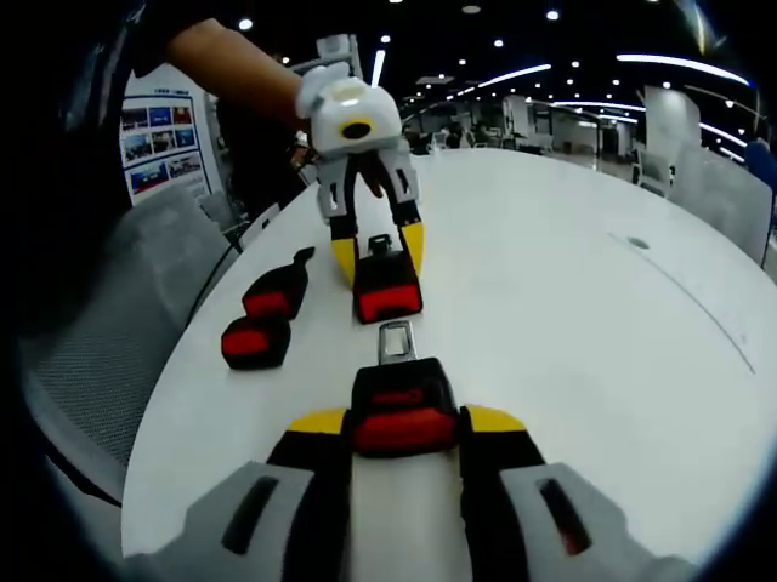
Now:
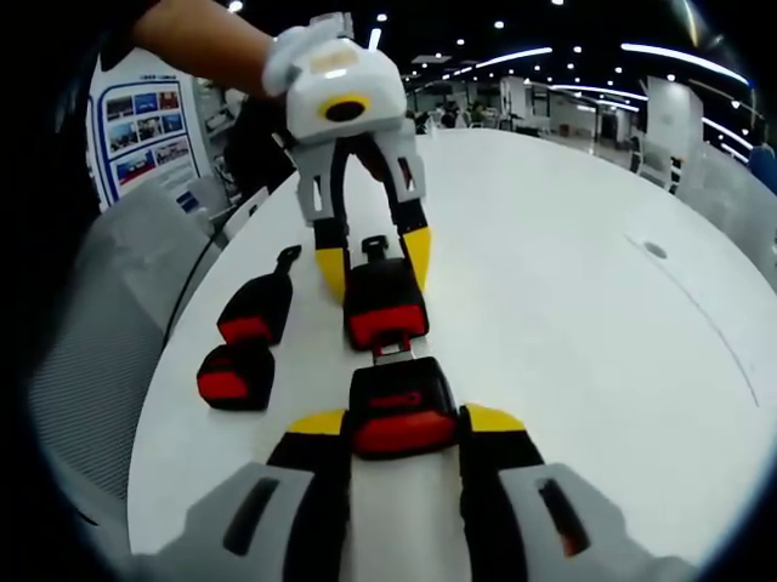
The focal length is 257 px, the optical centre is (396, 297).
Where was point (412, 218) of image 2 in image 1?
[408, 215]
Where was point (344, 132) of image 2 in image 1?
[355, 149]
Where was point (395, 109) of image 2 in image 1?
[393, 130]
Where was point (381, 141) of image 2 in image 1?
[383, 156]
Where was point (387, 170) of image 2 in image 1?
[388, 178]
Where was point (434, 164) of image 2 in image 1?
[434, 179]
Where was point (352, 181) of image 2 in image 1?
[361, 196]
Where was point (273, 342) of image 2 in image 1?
[290, 316]
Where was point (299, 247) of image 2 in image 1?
[312, 248]
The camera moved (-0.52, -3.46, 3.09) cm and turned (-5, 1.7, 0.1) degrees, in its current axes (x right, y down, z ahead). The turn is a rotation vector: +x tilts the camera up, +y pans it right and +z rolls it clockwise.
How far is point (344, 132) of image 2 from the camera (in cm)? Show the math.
Same point in image 1: (355, 149)
Lens distortion: too large to triangulate
Estimated depth ~ 13.6 cm
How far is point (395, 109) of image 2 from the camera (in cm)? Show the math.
Same point in image 1: (393, 130)
Lens distortion: too large to triangulate
Estimated depth ~ 11.6 cm
